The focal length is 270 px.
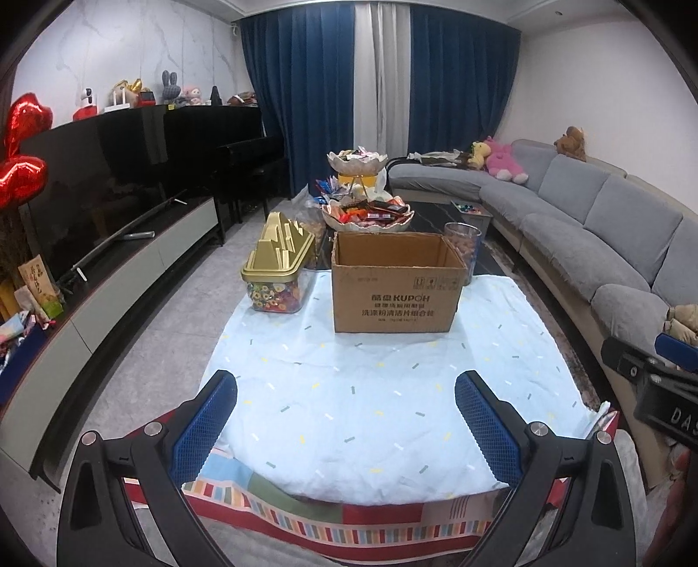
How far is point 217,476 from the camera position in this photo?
25.3 cm

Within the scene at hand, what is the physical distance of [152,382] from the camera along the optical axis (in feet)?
2.865

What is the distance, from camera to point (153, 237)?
3.654ft

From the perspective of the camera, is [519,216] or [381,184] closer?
[381,184]

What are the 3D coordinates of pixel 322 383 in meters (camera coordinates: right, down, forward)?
(-0.039, 0.144, 0.430)

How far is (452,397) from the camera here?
39.5 cm

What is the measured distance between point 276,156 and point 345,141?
0.732 meters

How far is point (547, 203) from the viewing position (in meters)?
1.532

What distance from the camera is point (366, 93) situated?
213.6 centimetres

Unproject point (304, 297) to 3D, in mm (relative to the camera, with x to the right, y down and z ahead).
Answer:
(-95, 3, 619)

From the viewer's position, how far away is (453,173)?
76.47 inches

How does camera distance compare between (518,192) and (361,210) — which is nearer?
(361,210)

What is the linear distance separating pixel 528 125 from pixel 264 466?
3465 millimetres

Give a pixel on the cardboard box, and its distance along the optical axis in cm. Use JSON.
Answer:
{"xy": [395, 283], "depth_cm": 44.9}

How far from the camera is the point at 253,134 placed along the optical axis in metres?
2.357

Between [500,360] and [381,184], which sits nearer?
[500,360]

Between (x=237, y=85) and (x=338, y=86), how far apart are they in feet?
3.861

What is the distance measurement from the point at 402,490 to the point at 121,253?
1.481m
